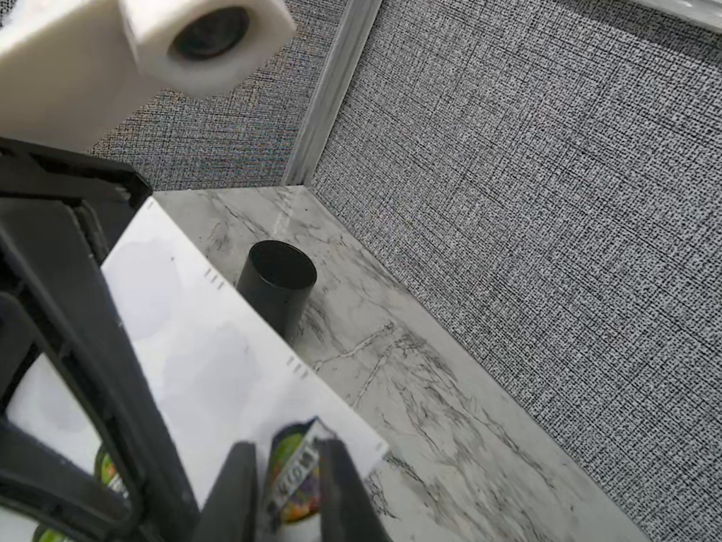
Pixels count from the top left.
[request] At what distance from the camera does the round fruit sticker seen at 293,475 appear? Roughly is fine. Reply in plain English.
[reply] 99 mm from the camera.
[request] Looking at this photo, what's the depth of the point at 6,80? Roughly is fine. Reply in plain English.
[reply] Around 92 mm.
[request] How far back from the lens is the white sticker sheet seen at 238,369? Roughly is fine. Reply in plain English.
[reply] Around 101 mm.
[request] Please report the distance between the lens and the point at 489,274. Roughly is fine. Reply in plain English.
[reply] Looks like 756 mm.
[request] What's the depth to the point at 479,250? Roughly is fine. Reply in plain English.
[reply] About 764 mm from the camera.
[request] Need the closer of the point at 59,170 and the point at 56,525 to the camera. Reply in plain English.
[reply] The closer one is the point at 56,525.
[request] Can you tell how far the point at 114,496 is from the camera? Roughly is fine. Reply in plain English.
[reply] 103 mm from the camera.
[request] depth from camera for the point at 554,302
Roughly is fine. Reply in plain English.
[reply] About 701 mm.
